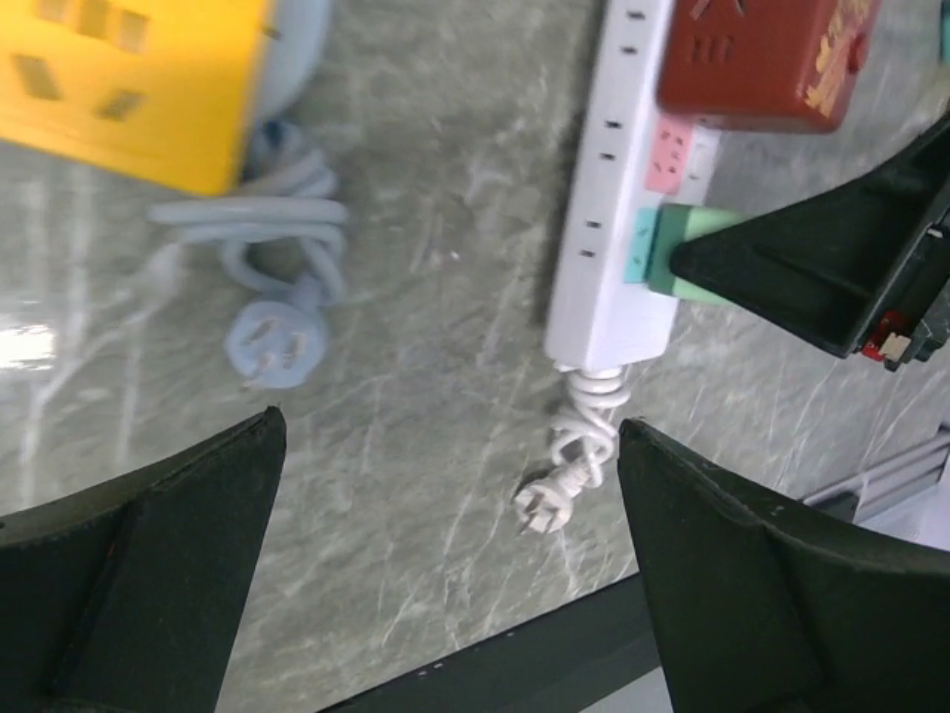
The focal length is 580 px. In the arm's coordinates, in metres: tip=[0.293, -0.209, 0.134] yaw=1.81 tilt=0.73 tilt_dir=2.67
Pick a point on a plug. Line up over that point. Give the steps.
Plug: pixel (275, 345)
Spot straight below the gripper: (332, 328)
Gap right in the image ≈ -0.023 m
Gap up in the image ≈ -0.004 m
Image right, in the arm's axes = (cos(yaw), sin(yaw)) = (cos(1.81), sin(1.81)) = (-0.237, 0.972)
Image up, in the arm's axes = (-sin(yaw), cos(yaw)) = (-0.972, -0.237)
Move = gap right × image right + gap up × image up = -0.023 × (-0.237, 0.972) + (-0.004) × (-0.972, -0.237) = (0.009, -0.021) m
Goal = tip + move = (0.293, -0.209) + (0.009, -0.021) = (0.302, -0.230) m
Distance to move = √(0.009² + (-0.021)²) = 0.023 m
Already lined up (within 0.02 m)? 0.023 ≥ 0.02, so no
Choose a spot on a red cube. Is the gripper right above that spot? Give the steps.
Red cube: pixel (750, 66)
Spot straight below the gripper: (332, 328)
Gap right in the image ≈ 0.136 m
Gap up in the image ≈ 0.096 m
Image right, in the arm's axes = (cos(yaw), sin(yaw)) = (cos(1.81), sin(1.81)) = (-0.237, 0.972)
Image up, in the arm's axes = (-sin(yaw), cos(yaw)) = (-0.972, -0.237)
Move = gap right × image right + gap up × image up = 0.136 × (-0.237, 0.972) + 0.096 × (-0.972, -0.237) = (-0.126, 0.109) m
Goal = tip + move = (0.293, -0.209) + (-0.126, 0.109) = (0.167, -0.100) m
Distance to move = √((-0.126)² + 0.109²) = 0.167 m
Lined up (within 0.02 m)? 0.167 ≥ 0.02, so no
